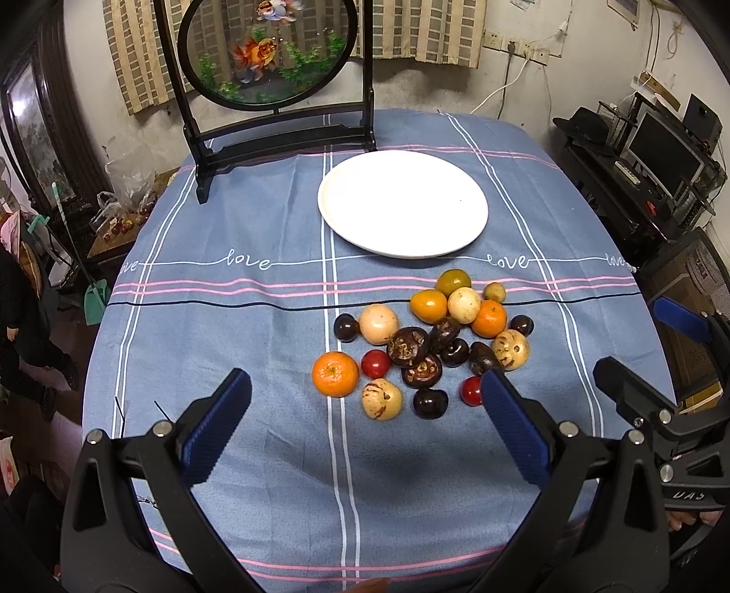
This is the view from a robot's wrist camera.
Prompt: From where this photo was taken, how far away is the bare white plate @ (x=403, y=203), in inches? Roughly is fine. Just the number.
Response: 17

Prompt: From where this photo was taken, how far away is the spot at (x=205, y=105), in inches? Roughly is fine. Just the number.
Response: 34

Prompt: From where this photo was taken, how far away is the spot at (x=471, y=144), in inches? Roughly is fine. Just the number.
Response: 20

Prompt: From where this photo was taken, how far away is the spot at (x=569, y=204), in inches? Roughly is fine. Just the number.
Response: 17

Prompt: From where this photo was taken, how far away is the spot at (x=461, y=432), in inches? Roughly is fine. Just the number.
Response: 10

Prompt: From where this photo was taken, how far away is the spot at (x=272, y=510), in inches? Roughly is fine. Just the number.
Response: 8

